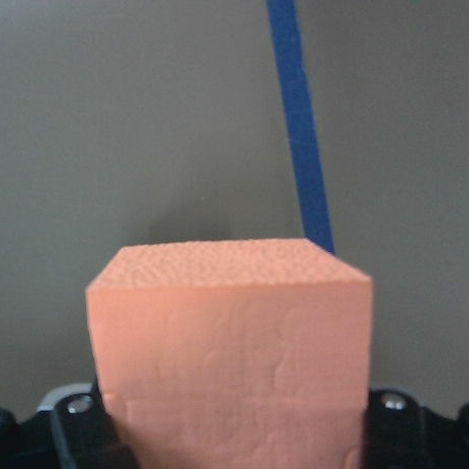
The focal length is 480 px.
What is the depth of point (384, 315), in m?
0.178
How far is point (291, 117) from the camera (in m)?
0.169
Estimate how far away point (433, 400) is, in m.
0.182
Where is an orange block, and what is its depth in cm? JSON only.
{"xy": [231, 343], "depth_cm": 10.0}
